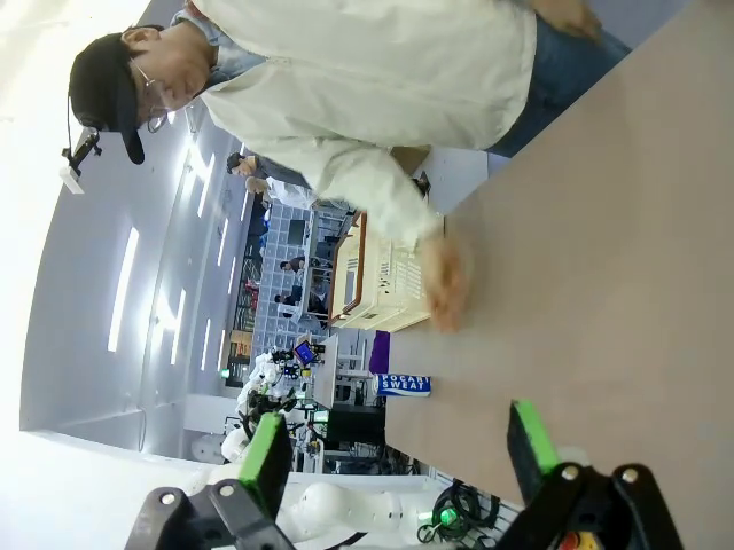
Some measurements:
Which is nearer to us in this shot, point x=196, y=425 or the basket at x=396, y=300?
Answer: basket at x=396, y=300
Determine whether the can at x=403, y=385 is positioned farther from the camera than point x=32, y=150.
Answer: No
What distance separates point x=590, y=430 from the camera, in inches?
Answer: 17.7
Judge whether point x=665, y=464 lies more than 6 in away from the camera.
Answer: Yes
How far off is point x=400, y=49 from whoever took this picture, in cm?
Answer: 58.7
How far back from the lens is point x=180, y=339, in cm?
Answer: 501.0
